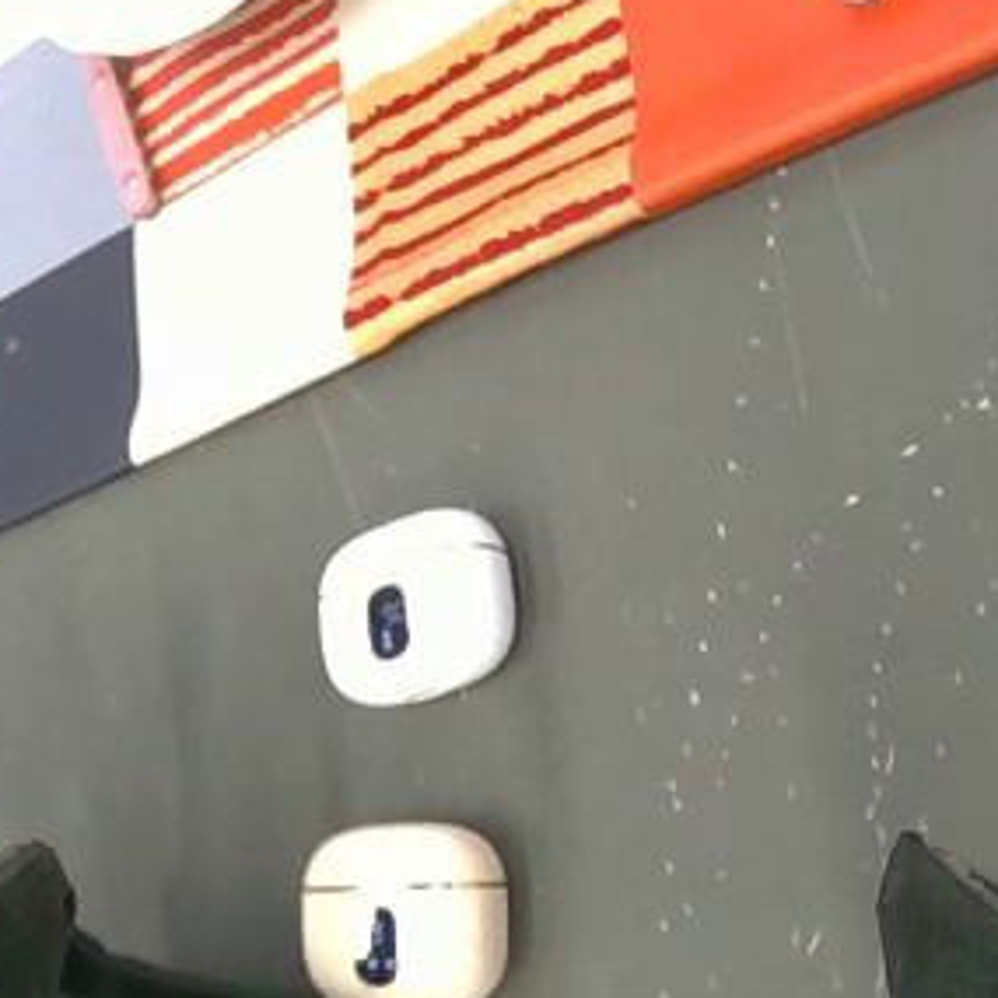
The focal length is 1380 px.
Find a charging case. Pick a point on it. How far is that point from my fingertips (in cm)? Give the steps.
Where the fingertips would meet: at (472, 877), depth ≈ 14.9 cm
Charging case: at (404, 898), depth ≈ 31.8 cm
Ahead = object depth - fingertip depth = 31.8 - 14.9 = 16.9 cm
Right of the fingertips ≈ -2.0 cm
Down from the fingertips ≈ 2.8 cm
Straight-line distance = sqrt(ahead^2 + right^2 + down^2) = sqrt(16.9^2 + (-2.0)^2 + 2.8^2) = 17.2 cm
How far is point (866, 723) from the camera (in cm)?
28.8
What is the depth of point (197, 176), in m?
0.435
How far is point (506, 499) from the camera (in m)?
0.350
